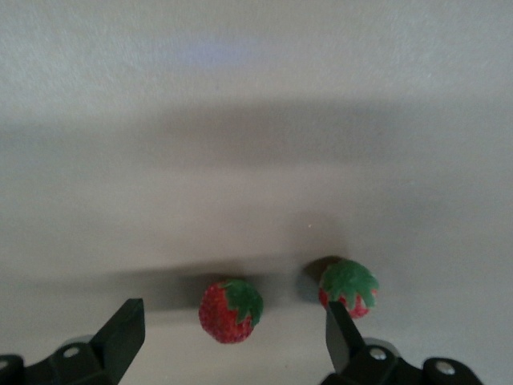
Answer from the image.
Operator: If I want the jaws centered on the strawberry at (232,304) vertically in the wrist view, how far up or down do I go in mm?
Robot: The TCP, moving up or down in the tool frame to center on the strawberry at (232,304), needs to go 5 mm up.
Operator: how much to nudge the hand left or right for the strawberry at (232,304)
[mm]
Robot: With respect to the gripper tips, the lateral displacement of the strawberry at (232,304) is 2 mm left.
